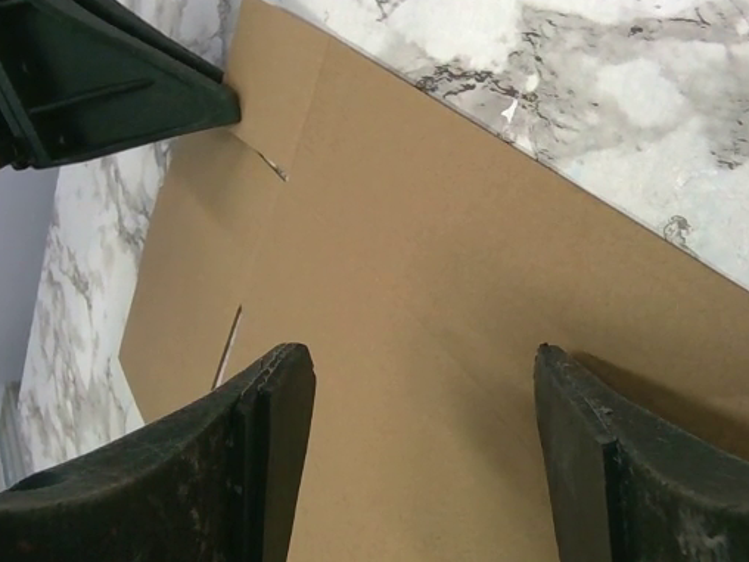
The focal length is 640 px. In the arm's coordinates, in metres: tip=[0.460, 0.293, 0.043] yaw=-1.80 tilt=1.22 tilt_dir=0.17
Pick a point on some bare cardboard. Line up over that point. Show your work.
Bare cardboard: at (364, 235)
Going straight down, the gripper lands at: (498, 360)
Offset right in the image ≈ -0.056 m
Offset up in the image ≈ 0.043 m
Image right, in the arm's axes = (cos(yaw), sin(yaw)) = (cos(-1.80), sin(-1.80)) = (-0.227, -0.974)
Image up, in the arm's axes = (-sin(yaw), cos(yaw)) = (0.974, -0.227)
Move = offset right × image right + offset up × image up = -0.056 × (-0.227, -0.974) + 0.043 × (0.974, -0.227) = (0.055, 0.045) m
Goal = tip + move = (0.460, 0.293) + (0.055, 0.045) = (0.515, 0.338) m
Distance to move = √(0.055² + 0.045²) = 0.071 m
Already lined up (within 0.02 m)? 0.071 ≥ 0.02, so no
